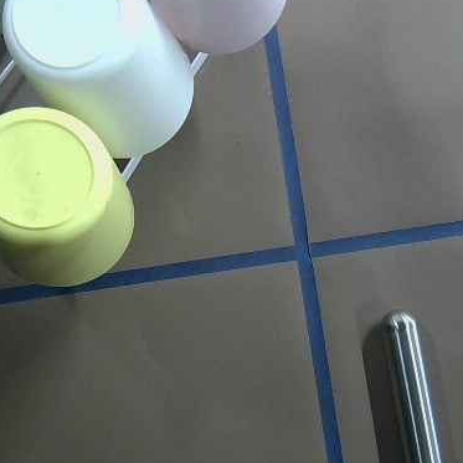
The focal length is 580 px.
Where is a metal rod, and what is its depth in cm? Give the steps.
Pixel: (404, 338)
Edges: (406, 438), (437, 433)
Apparent size = √((437 - 406)² + (438 - 433)²) = 31 px
Real size ≈ 1.9 cm
Distance = focal length · real size / apparent size = 580 · 1.9 / 31 = 35.5 cm
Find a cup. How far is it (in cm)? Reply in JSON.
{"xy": [47, 197], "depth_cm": 22.5}
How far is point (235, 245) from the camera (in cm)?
38.0
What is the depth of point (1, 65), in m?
0.384
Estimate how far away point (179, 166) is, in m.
0.382
